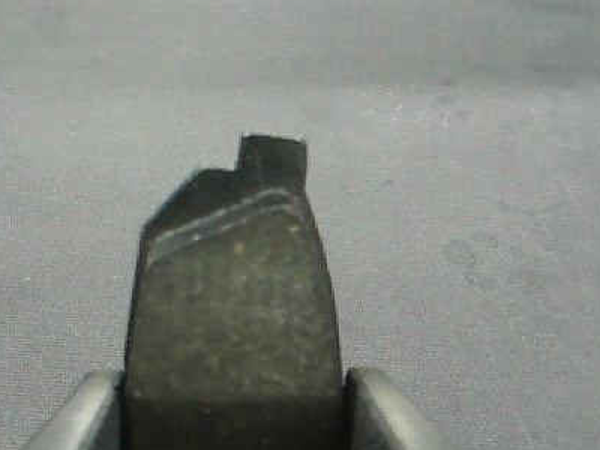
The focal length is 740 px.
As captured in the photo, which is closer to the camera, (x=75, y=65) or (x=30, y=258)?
(x=30, y=258)

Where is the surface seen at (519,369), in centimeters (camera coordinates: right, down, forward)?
(11.5, 7.7, 40.5)

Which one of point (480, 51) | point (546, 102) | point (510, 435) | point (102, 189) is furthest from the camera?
point (480, 51)

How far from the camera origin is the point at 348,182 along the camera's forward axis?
0.532m

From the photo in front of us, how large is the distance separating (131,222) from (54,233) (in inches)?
2.02

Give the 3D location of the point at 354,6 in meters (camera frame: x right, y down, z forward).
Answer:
(0.053, -0.217, 0.753)

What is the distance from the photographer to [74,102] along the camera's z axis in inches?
24.11

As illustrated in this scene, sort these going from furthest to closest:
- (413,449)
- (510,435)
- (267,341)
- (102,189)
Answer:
(102,189)
(510,435)
(267,341)
(413,449)

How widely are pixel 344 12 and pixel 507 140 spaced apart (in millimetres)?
250

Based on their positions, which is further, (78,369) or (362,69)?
(362,69)

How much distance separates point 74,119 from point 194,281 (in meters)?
0.512

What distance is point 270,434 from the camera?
114 millimetres

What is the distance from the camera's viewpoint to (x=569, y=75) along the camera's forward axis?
645mm

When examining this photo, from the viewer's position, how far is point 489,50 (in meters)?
0.681

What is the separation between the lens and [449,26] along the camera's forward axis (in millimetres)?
717

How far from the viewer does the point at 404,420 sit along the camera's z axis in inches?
3.96

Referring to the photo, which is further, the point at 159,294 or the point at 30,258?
the point at 30,258

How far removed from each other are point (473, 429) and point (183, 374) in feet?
0.965

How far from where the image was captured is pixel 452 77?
2.113 ft

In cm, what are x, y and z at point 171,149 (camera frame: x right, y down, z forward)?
(-9.8, -5.8, 56.1)

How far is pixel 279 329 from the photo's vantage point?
11.6 centimetres

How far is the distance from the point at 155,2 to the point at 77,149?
270 millimetres

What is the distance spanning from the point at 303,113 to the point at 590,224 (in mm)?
229
